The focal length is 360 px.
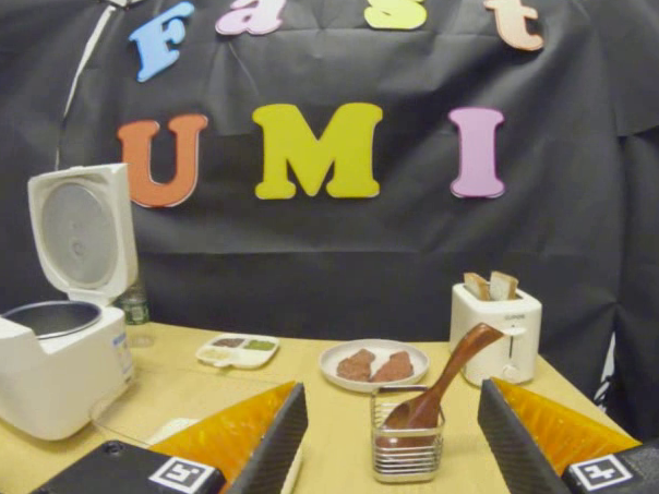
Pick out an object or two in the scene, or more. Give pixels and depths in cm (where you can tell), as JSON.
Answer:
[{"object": "cooker", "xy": [43, 363]}, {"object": "wooden spoon", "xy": [446, 380]}, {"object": "small divided dish", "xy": [238, 350], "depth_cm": 69.7}, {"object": "toaster", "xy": [518, 360], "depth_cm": 48.7}, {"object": "plate", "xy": [373, 363], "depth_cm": 64.0}, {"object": "wire chopstick holder", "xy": [407, 448]}]

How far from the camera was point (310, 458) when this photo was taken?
35.8cm

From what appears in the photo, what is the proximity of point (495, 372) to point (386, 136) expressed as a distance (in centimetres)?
73.9

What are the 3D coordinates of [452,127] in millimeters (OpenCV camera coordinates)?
(342, -396, 910)

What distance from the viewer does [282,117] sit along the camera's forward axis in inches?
37.35

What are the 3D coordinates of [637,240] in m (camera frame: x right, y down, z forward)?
(0.898, -0.026, 0.738)

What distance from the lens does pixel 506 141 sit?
0.879m

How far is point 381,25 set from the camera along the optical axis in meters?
0.897

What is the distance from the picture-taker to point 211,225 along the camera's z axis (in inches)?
39.40

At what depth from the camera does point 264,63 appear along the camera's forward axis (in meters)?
0.932

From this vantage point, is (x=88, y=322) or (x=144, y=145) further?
(x=144, y=145)

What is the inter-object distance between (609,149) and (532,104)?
30.6cm

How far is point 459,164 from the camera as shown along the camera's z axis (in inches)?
36.01

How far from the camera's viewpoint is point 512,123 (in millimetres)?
870

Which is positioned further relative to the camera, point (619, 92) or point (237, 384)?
point (619, 92)

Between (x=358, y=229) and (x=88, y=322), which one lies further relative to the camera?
(x=358, y=229)

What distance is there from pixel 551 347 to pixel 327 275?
0.737 m

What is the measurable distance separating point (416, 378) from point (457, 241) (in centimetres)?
52.0
